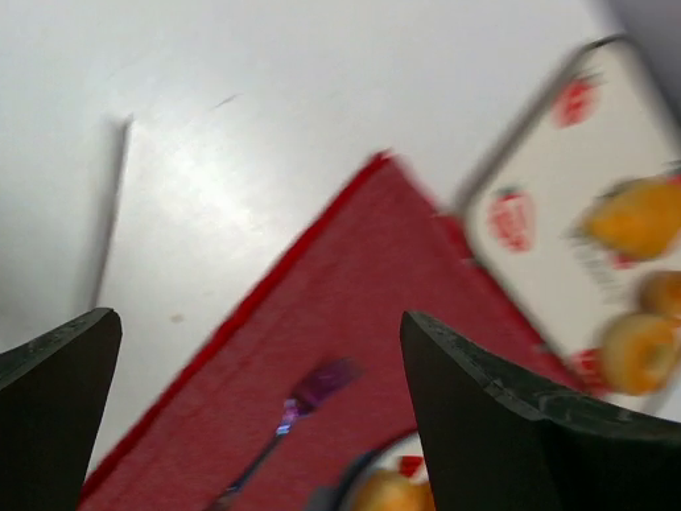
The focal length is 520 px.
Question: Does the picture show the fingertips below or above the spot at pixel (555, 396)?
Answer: In the picture, the fingertips are above the spot at pixel (555, 396).

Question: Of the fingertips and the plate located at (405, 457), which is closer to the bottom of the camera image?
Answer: The plate located at (405, 457) is closer to the bottom edge than the fingertips.

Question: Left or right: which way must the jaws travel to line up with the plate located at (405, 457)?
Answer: I'm going with right.

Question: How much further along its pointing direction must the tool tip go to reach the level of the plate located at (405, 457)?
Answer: Something like 0.076 m.

